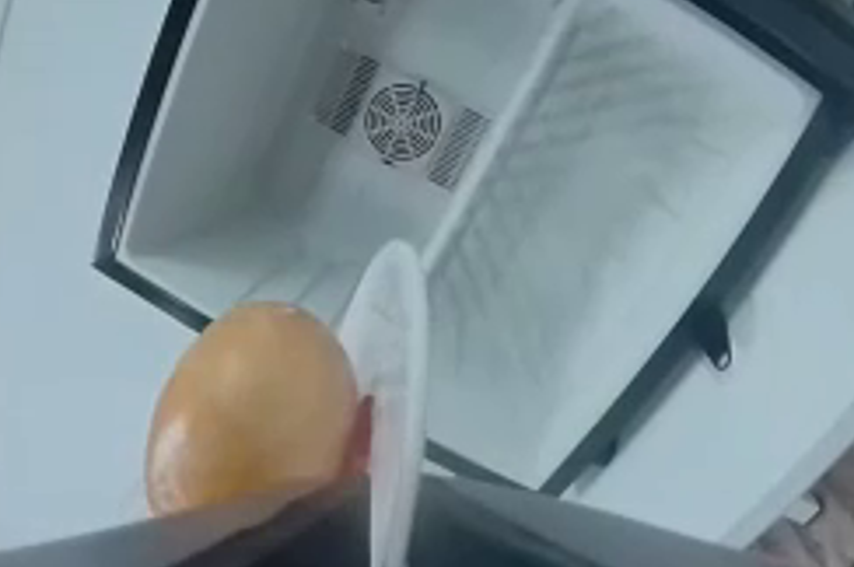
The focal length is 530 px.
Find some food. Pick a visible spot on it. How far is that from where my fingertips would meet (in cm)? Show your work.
Where the fingertips would meet: at (351, 464), depth ≈ 10.7 cm
Food: at (253, 411), depth ≈ 13.1 cm
Forward = object depth - fingertip depth = 13.1 - 10.7 = 2.4 cm
Right of the fingertips ≈ -2.7 cm
Down from the fingertips ≈ -0.2 cm
Straight-line distance = √(forward² + right² + down²) = √(2.4² + (-2.7)² + (-0.2)²) = 3.6 cm
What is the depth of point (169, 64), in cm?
37.3
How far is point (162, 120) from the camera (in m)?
0.39
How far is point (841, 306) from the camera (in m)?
0.26
